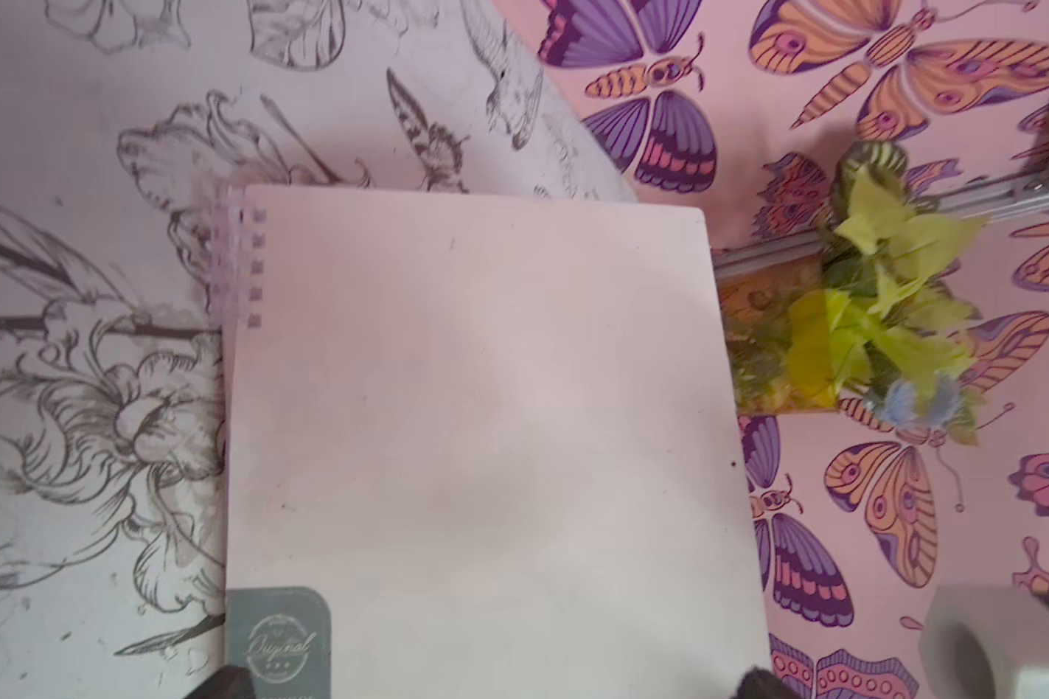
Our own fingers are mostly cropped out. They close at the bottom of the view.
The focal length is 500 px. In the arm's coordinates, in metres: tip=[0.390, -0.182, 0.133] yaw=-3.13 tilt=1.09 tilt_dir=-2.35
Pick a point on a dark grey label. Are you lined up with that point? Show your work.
Dark grey label: at (278, 619)
Going straight down, the gripper lands at: (206, 626)
Gap right in the picture ≈ 0.014 m
Gap up in the picture ≈ 0.003 m
Picture right, in the arm's axes = (cos(yaw), sin(yaw)) = (cos(-3.13), sin(-3.13)) = (-1.000, -0.012)
Picture up, in the arm's axes = (-sin(yaw), cos(yaw)) = (0.012, -1.000)
Move = gap right · picture right + gap up · picture up = 0.014 · (-1.000, -0.012) + 0.003 · (0.012, -1.000) = (-0.014, -0.003) m
Goal = tip + move = (0.390, -0.182) + (-0.014, -0.003) = (0.376, -0.185) m
Length of the move = √((-0.014)² + (-0.003)²) = 0.014 m
Lined up (within 0.02 m)? 0.014 < 0.02, so yes
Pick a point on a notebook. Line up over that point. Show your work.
Notebook: at (499, 625)
Going straight down, the gripper lands at: (206, 626)
Gap right in the picture ≈ 0.063 m
Gap up in the picture ≈ -0.001 m
Picture right, in the arm's axes = (cos(yaw), sin(yaw)) = (cos(-3.13), sin(-3.13)) = (-1.000, -0.012)
Picture up, in the arm's axes = (-sin(yaw), cos(yaw)) = (0.012, -1.000)
Move = gap right · picture right + gap up · picture up = 0.063 · (-1.000, -0.012) + (-0.001) · (0.012, -1.000) = (-0.063, 0.000) m
Goal = tip + move = (0.390, -0.182) + (-0.063, 0.000) = (0.327, -0.182) m
Length of the move = √((-0.063)² + 0.000²) = 0.063 m
Lined up before moving (within 0.02 m)? 0.063 ≥ 0.02, so no
